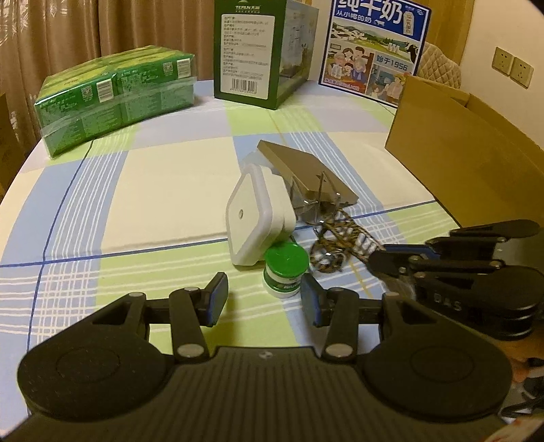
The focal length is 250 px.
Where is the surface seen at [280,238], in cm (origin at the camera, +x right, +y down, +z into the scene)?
(1.0, 1.5, 17.7)

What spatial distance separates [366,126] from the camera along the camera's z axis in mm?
412

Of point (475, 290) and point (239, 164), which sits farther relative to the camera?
point (239, 164)

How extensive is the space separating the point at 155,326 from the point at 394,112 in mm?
599

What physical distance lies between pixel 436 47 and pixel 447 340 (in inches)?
34.61

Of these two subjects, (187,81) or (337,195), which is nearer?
(337,195)

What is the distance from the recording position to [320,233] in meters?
0.22

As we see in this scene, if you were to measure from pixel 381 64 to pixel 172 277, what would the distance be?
1.942 ft

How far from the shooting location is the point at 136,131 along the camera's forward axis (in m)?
0.34

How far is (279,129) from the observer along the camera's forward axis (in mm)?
365

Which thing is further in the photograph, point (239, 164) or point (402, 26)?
point (402, 26)

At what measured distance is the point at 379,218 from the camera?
0.25 meters

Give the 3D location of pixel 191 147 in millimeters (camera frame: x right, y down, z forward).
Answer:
(-96, -91, 314)

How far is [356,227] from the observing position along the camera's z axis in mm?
233

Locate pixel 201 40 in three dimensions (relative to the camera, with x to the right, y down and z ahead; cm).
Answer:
(-32.4, -89.0, 102.9)

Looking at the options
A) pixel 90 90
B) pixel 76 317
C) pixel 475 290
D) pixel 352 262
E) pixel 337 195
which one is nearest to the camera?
pixel 475 290

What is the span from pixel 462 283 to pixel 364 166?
0.24 meters

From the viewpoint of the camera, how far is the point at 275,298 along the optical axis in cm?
18.4

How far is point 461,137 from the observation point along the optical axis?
0.731ft

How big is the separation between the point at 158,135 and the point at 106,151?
8.0cm

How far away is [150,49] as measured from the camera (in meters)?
0.39

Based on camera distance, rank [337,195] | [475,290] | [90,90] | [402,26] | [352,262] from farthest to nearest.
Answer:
[402,26] > [90,90] > [337,195] > [352,262] > [475,290]

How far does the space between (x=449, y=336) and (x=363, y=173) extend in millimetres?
277
